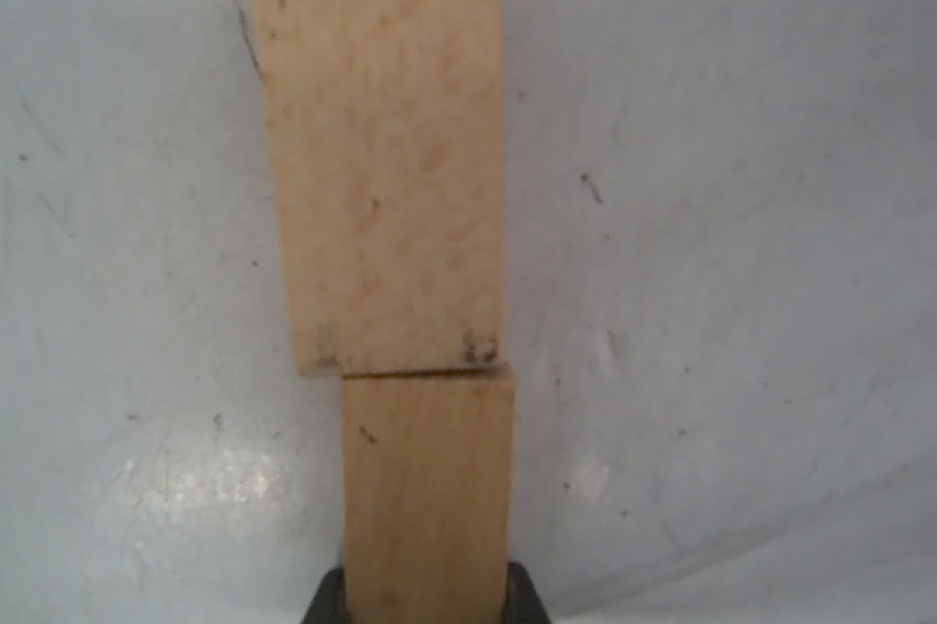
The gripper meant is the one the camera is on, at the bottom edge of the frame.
The move that takes the tool tip to the wood block at (x=426, y=442), in its own frame, is 0 cm left, 4 cm up and 1 cm back.
